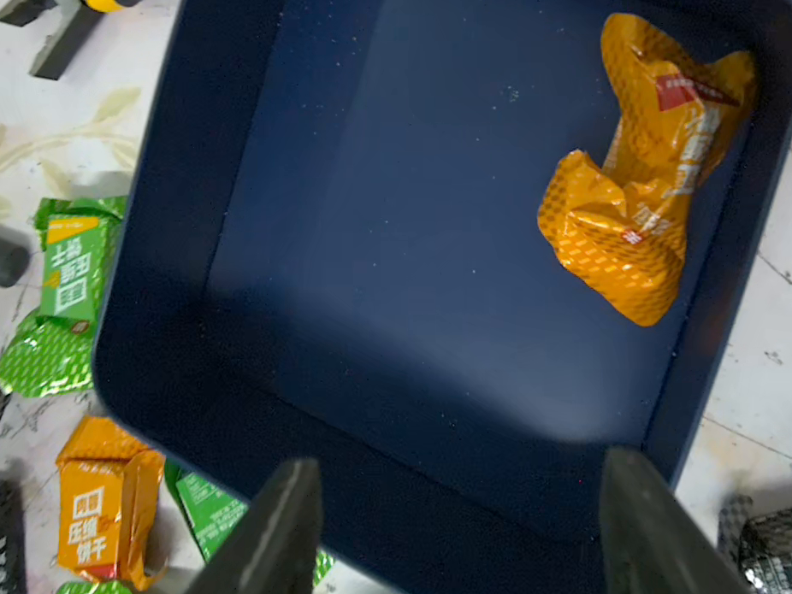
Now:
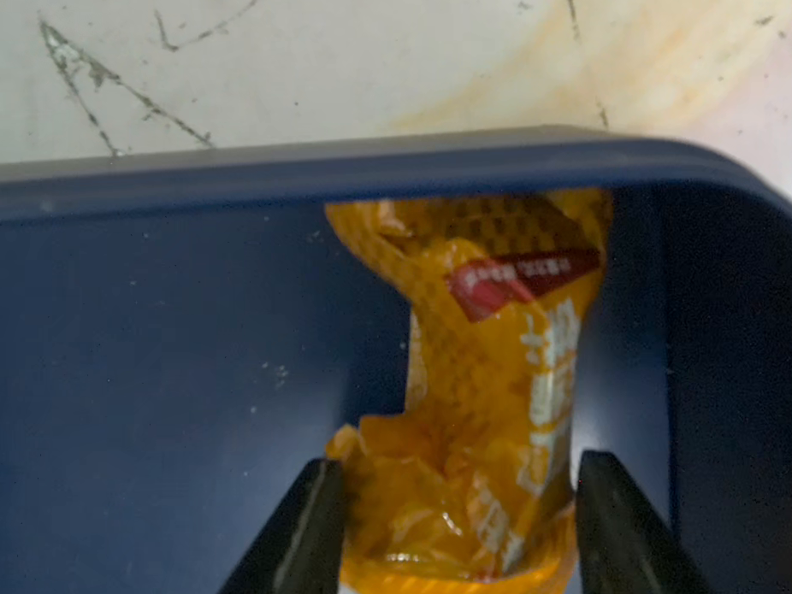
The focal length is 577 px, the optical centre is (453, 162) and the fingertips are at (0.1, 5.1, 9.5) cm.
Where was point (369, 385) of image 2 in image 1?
[587, 144]
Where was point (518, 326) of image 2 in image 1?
[685, 117]
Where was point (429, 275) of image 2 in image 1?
[647, 75]
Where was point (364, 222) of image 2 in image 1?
[622, 35]
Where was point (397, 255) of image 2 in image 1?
[633, 59]
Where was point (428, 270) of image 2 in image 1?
[647, 71]
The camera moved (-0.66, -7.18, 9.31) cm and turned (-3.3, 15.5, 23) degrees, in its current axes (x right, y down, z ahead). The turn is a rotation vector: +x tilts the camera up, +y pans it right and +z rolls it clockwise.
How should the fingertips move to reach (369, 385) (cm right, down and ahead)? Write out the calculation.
In image 1: (587, 144)
Lens distortion: small
Without the rotation = (587, 144) rotated by (3.3, -15.5, -23) degrees = (409, 93)
Shift in y = 93 - 385 = -292 px
Pixels from centre = 93 - 162 = -69 px
Depth = (focal length * move down - pixels from centre * move ahead) / shift = (577 * (-7.18) - (-69) * 9.31) / (-292) = (-4142.86 - (-642.39)) / (-292) = -3500.47 / (-292) = 12.0 cm
Right of the camera ~ -1.7 cm
Down from the camera ~ 4.4 cm
From the fingertips = (right, down, depth) - fingertips = (-1.7, 4.4, 12.0) - (0.1, 5.1, 9.5) = (-1.8, -0.7, 2.5) cm
Would the fingertips close on that exact spot? no
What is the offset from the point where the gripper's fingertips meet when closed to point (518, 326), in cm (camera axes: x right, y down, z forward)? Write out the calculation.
In image 1: (685, 117)
Lens distortion: small
Without the rotation = (685, 117) rotated by (3.3, -15.5, -23) degrees = (483, 35)
Shift in y = 35 - 326 = -291 px
Pixels from centre = 35 - 162 = -127 px
Depth = (focal length * move down - pixels from centre * move ahead) / shift = (577 * (-7.18) - (-127) * 9.31) / (-291) = (-4142.86 - (-1182.37)) / (-291) = -2960.49 / (-291) = 10.2 cm
Right of the camera ~ 1.2 cm
Down from the camera ~ 2.7 cm
From the fingertips = (right, down, depth) - fingertips = (1.2, 2.7, 10.2) - (0.1, 5.1, 9.5) = (1.1, -2.4, 0.7) cm
Would the fingertips close on that exact spot? no
